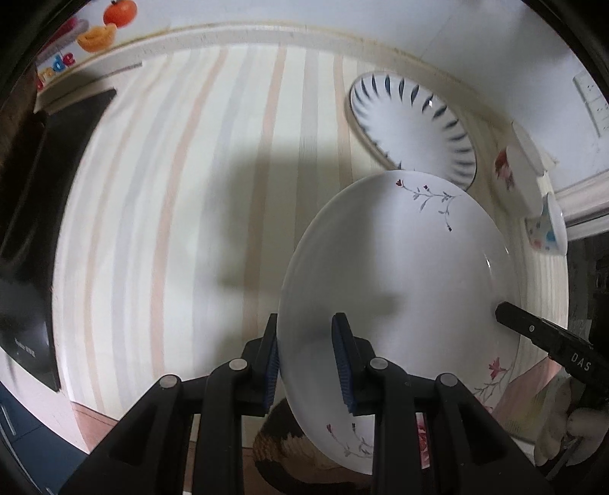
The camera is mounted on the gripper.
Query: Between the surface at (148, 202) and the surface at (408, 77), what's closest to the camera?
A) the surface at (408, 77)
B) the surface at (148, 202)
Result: B
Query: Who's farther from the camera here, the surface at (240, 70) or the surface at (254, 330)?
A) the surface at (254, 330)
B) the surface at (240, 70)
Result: B
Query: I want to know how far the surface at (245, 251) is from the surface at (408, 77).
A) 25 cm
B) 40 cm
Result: B
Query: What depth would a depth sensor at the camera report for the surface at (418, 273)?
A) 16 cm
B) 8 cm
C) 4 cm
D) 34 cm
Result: A
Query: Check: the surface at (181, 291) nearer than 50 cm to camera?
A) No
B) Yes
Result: B
